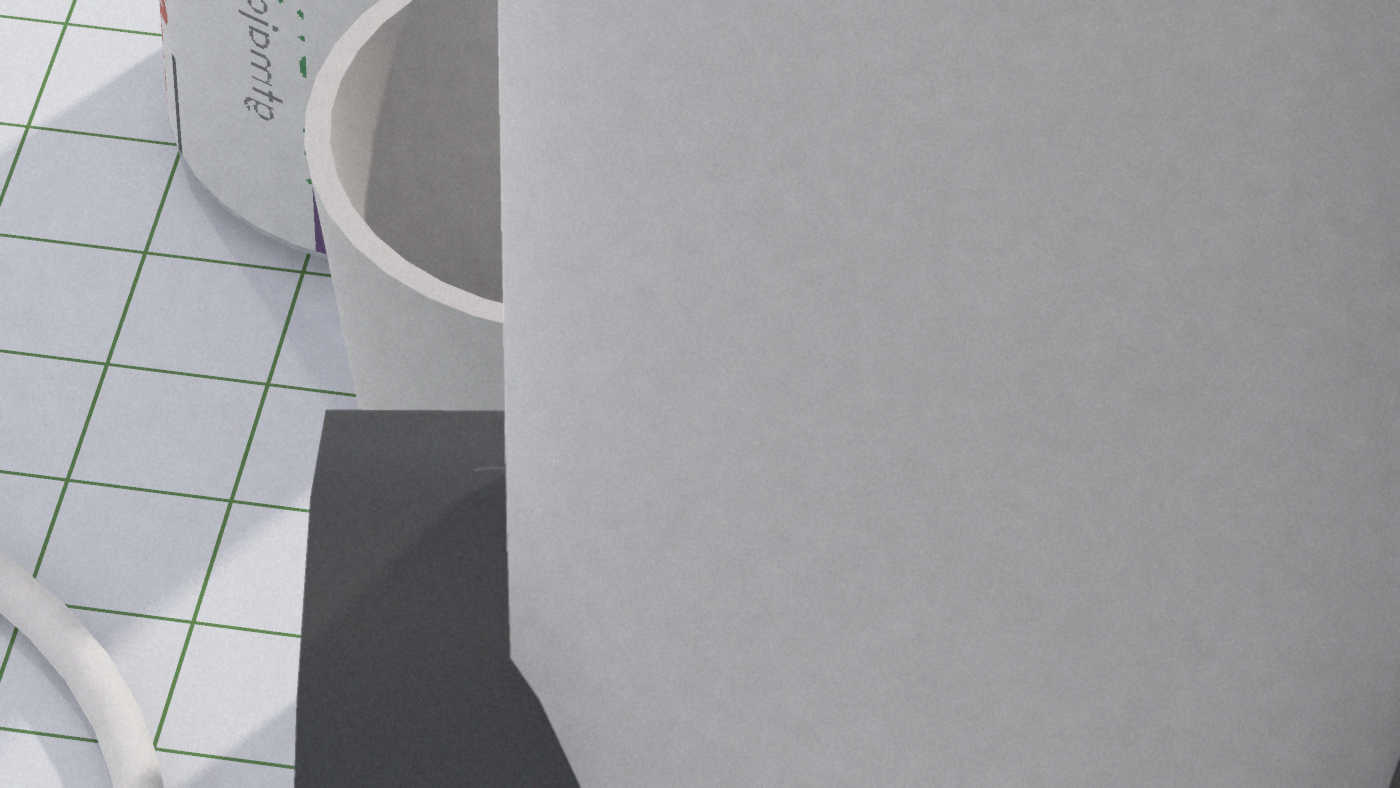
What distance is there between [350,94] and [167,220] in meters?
0.120

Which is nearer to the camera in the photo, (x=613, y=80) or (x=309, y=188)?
(x=613, y=80)

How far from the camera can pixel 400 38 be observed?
71.0cm

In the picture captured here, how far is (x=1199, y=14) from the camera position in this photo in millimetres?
439

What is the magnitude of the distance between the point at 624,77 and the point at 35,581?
0.318 m

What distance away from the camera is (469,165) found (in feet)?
2.393

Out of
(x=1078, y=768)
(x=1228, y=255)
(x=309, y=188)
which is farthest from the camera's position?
(x=309, y=188)

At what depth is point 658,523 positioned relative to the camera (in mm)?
483

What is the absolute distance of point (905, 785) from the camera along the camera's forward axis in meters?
0.489

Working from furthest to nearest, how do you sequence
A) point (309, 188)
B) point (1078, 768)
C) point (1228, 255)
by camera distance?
point (309, 188) > point (1078, 768) > point (1228, 255)

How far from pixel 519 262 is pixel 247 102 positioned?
0.310m

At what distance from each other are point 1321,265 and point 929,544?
38 millimetres

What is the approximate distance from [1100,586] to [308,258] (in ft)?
1.148

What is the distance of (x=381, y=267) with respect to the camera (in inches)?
26.63

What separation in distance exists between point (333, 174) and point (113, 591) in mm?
101

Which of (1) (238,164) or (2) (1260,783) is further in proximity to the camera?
(1) (238,164)

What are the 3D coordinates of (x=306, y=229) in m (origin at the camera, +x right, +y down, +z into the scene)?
(-0.053, -0.022, 0.804)

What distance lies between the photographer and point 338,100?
0.698m

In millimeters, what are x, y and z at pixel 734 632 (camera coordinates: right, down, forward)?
(3, 19, 485)

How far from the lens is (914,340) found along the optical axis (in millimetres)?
458

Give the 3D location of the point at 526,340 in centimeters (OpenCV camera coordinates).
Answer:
(-1.4, -0.4, 49.2)

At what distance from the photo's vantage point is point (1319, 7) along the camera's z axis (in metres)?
0.443
